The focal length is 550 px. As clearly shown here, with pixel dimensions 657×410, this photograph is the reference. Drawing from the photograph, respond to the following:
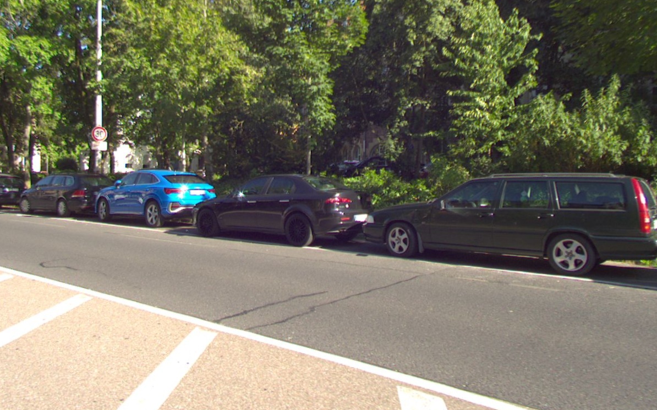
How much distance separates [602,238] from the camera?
7.93 meters

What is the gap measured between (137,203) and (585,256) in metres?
11.1

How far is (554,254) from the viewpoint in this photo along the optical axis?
326 inches

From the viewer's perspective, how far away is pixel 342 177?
2242 cm

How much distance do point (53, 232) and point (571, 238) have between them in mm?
13329

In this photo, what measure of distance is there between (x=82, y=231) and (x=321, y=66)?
332 inches

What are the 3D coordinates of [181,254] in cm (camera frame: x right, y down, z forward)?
(-295, 96, 1090)

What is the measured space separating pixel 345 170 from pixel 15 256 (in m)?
14.0

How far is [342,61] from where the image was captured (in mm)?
14846

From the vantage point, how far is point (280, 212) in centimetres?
1117

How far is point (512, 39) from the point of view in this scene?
15895mm

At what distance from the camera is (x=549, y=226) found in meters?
8.18

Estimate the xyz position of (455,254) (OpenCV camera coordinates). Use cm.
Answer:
(201, 75, 906)

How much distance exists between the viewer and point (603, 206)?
9137 millimetres

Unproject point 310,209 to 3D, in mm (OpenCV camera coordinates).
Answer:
(-365, 75, 10736)

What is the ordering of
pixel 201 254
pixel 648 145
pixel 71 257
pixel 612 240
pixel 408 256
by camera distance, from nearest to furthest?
pixel 612 240
pixel 408 256
pixel 71 257
pixel 201 254
pixel 648 145

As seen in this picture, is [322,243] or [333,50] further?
[333,50]

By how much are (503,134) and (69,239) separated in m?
11.4

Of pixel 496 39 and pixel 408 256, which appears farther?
pixel 496 39

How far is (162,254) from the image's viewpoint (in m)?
10.8

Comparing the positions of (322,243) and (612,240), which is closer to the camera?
(612,240)

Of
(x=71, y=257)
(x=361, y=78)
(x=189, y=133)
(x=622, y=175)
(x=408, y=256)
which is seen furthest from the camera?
(x=361, y=78)

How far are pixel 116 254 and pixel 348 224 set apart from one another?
4.64m
